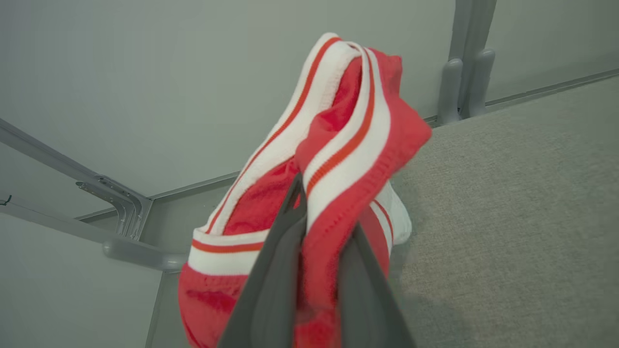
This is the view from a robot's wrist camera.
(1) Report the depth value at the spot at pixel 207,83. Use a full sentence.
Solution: The spot at pixel 207,83 lies at roughly 48.3 cm from the camera.
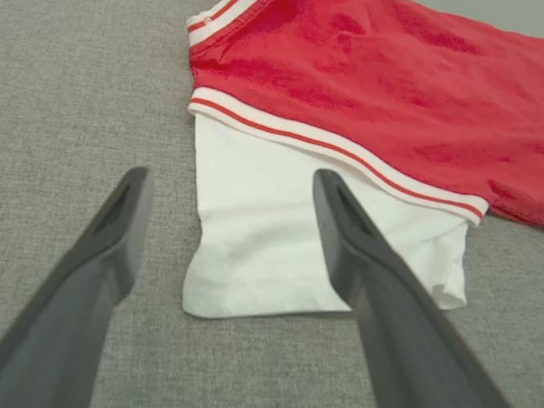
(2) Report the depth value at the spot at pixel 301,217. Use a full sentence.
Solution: The spot at pixel 301,217 lies at roughly 19.1 cm from the camera.
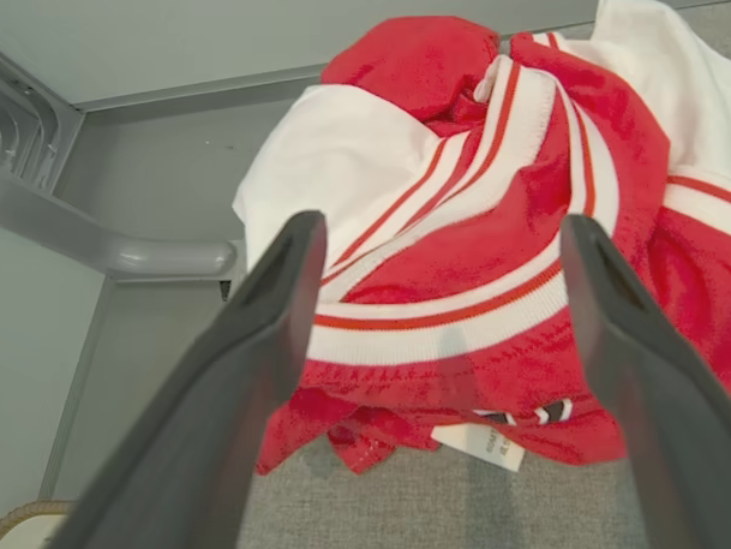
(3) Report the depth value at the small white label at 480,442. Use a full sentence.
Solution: The small white label at 480,442 lies at roughly 20.2 cm from the camera.
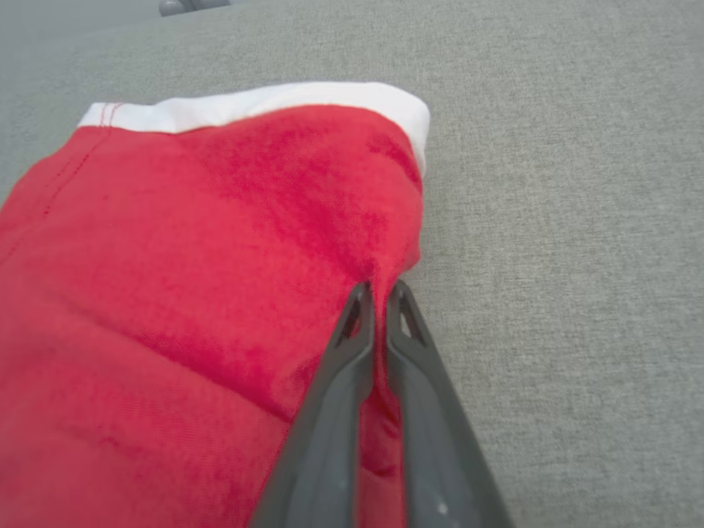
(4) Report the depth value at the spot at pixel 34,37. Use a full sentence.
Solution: The spot at pixel 34,37 lies at roughly 57.0 cm from the camera.
